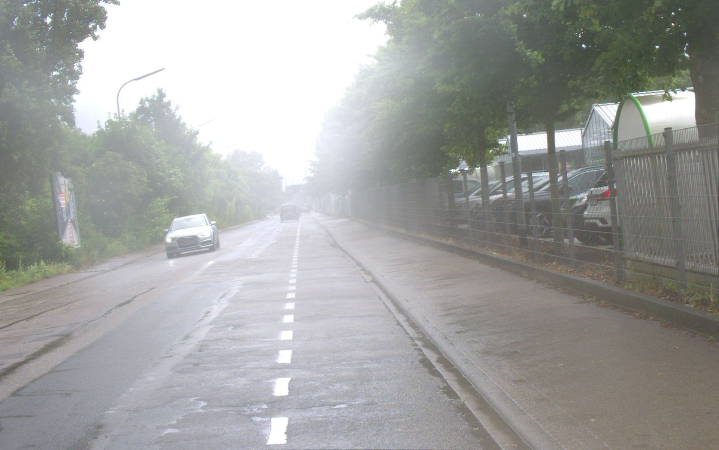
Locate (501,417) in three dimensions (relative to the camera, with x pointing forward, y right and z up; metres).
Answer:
(8.72, 0.98, -1.33)

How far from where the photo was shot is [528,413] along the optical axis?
340 inches

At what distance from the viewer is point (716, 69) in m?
12.6

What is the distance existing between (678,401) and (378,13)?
20.2 m

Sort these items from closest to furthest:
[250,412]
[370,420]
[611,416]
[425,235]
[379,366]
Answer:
[611,416], [370,420], [250,412], [379,366], [425,235]

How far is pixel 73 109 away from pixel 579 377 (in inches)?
1486

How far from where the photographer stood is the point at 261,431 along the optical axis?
335 inches

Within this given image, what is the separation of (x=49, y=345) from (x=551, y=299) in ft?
20.4

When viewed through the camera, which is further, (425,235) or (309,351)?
(425,235)

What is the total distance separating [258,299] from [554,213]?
502cm

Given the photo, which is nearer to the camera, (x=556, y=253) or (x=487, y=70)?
(x=556, y=253)

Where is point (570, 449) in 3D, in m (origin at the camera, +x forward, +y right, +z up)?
(7.33, 1.22, -1.30)

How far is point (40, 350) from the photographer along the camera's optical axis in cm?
1504

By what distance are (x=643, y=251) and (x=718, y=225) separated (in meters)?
3.12

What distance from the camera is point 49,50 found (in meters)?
45.0

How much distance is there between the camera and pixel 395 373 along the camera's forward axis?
36.9 ft

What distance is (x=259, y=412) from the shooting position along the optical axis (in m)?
9.46

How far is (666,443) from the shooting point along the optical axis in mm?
7220

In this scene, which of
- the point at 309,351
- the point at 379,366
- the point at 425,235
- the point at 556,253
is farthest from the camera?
the point at 425,235

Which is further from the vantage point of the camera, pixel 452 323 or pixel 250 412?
pixel 452 323

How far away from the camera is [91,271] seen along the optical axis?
1849 inches

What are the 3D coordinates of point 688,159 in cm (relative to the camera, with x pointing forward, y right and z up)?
(1242, 321, 58)

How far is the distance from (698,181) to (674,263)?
146 cm
